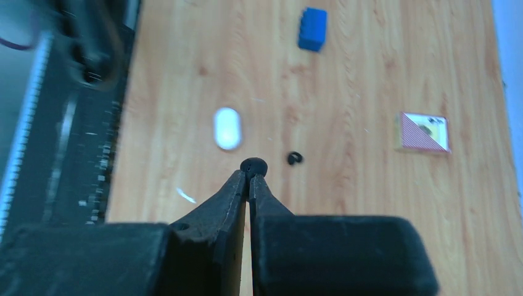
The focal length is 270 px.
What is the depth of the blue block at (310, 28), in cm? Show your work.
Physical size ≈ 4.5 cm
Opposite edges: (300, 27), (325, 31)
Apparent size = √((325 − 300)² + (31 − 27)²) = 25 px
Distance from the camera = focal length × physical size / apparent size = 270 × 4.5 / 25 = 48.6 cm
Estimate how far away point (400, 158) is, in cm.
46.7
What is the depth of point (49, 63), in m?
0.416
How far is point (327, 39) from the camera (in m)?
0.496
